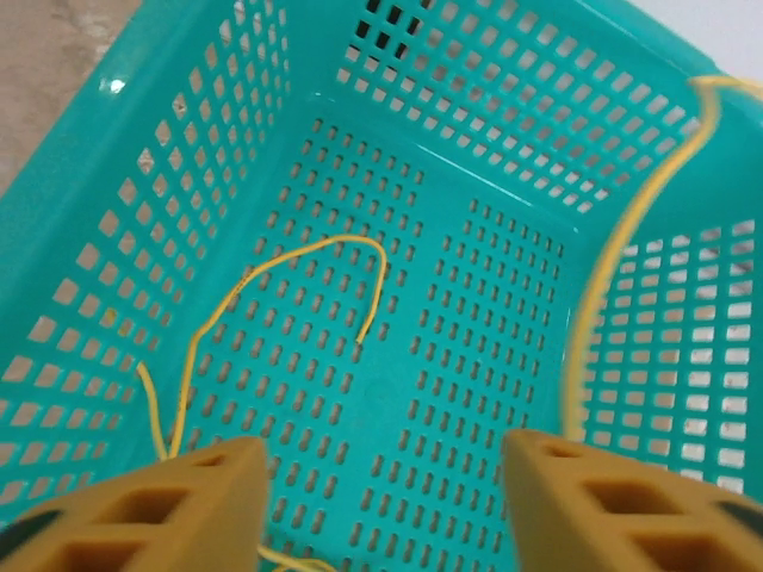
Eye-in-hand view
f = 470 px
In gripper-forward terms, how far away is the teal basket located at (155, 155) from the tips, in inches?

Close to 2.7 inches.

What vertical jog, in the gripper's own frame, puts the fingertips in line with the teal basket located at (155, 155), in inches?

Shift 1.8 inches up.

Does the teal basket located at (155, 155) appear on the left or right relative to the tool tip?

My answer: left.

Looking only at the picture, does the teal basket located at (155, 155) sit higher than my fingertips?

Yes.

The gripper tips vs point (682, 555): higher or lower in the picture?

The gripper tips are higher in the picture.

